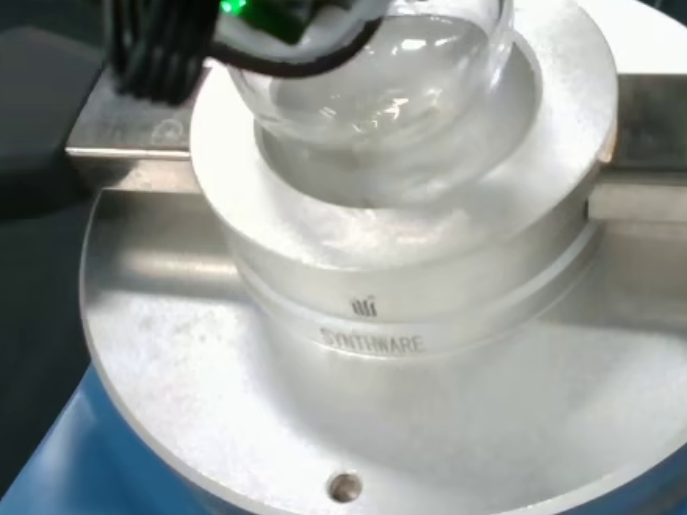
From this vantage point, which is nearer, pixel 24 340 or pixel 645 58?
pixel 645 58

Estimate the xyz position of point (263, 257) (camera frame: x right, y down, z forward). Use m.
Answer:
(-0.014, 0.000, 0.166)

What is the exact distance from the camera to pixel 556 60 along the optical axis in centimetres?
17.2

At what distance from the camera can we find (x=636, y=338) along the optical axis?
16.8 centimetres

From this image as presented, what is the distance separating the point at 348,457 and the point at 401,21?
7.3 cm

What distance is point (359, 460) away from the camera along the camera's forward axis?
0.163m

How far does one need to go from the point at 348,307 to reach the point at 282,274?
1.3cm

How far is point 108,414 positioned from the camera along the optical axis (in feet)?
0.707

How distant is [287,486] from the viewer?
0.163 meters

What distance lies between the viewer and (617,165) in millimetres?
163

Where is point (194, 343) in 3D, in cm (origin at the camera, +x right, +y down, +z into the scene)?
(-2.9, 1.7, 18.4)

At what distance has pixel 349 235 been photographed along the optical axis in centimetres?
16.0

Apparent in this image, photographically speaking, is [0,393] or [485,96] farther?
[0,393]

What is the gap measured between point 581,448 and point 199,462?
0.216 feet

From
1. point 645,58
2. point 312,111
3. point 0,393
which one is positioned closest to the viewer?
point 312,111

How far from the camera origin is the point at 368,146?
0.510ft

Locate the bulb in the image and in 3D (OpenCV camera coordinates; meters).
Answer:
(384, 75), at (0.006, -0.027, 0.146)

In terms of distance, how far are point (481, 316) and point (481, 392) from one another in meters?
0.013
